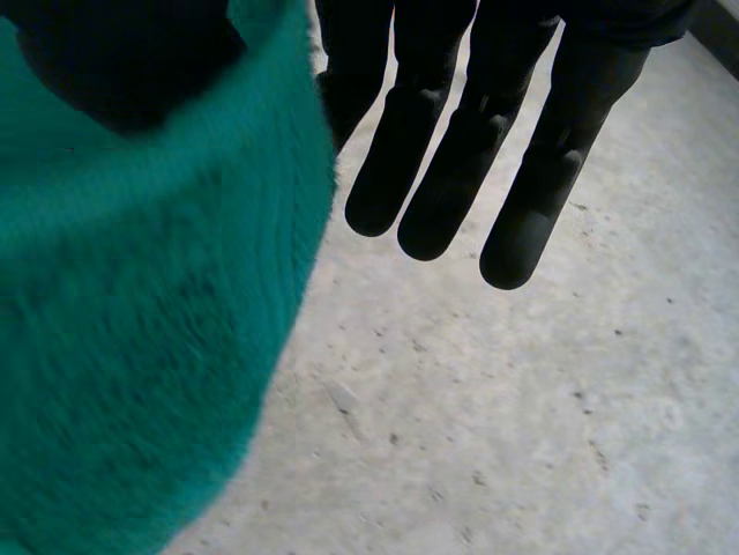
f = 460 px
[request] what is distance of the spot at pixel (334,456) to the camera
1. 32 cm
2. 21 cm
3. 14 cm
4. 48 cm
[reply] 4
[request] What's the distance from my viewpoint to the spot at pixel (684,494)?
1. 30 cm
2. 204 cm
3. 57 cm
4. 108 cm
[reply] 3
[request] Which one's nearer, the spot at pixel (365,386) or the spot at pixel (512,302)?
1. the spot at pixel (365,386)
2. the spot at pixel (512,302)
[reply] 1
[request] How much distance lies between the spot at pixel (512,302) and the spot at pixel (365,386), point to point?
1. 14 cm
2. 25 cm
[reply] 2
